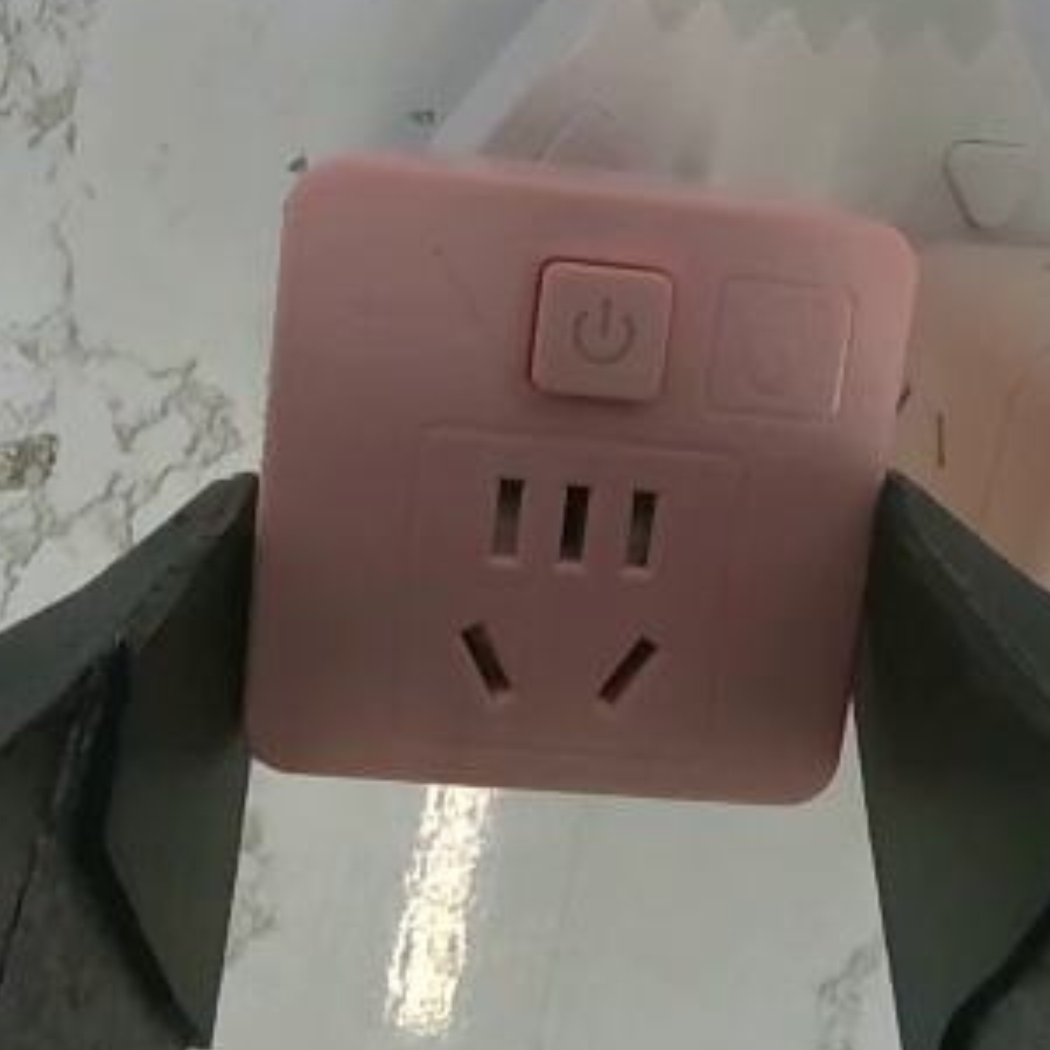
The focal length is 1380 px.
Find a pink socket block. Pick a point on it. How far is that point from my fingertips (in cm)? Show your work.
Where the fingertips would meet: at (565, 516), depth ≈ 14.9 cm
Pink socket block: at (579, 418), depth ≈ 12.6 cm
Forward = object depth - fingertip depth = 12.6 - 14.9 = -2.3 cm
Right of the fingertips ≈ 0.2 cm
Down from the fingertips ≈ -1.2 cm
Straight-line distance = sqrt(forward^2 + right^2 + down^2) = sqrt((-2.3)^2 + 0.2^2 + (-1.2)^2) = 2.6 cm
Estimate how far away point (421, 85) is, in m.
0.234
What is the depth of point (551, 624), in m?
0.129
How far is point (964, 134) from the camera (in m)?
0.212
